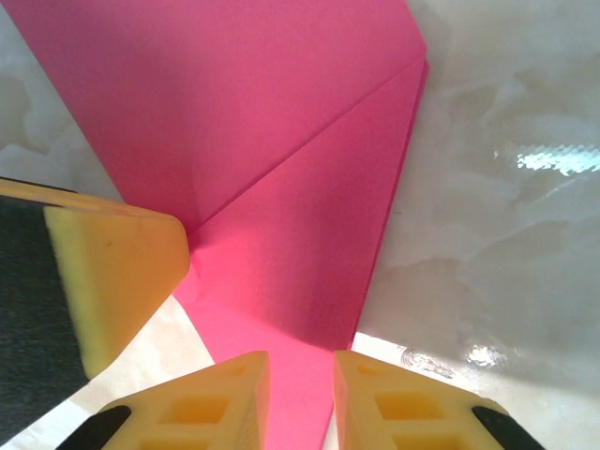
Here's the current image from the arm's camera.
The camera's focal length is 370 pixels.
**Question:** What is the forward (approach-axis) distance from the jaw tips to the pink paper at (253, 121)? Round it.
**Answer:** 3 cm

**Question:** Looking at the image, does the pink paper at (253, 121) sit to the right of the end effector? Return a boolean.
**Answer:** False

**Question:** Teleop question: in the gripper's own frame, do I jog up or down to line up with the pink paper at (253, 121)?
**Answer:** Up

